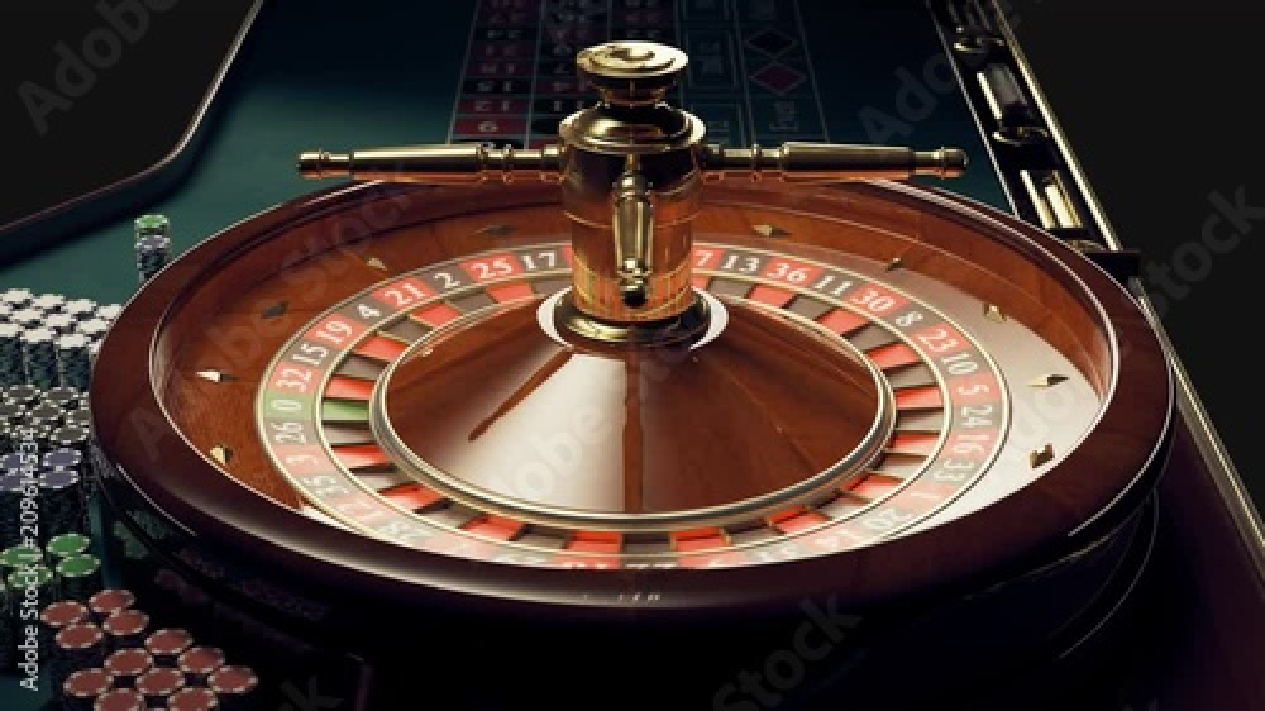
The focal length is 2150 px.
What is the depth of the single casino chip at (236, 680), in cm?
222.5
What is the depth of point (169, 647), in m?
2.291
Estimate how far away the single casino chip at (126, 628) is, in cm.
232.6
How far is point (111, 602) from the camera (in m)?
2.377
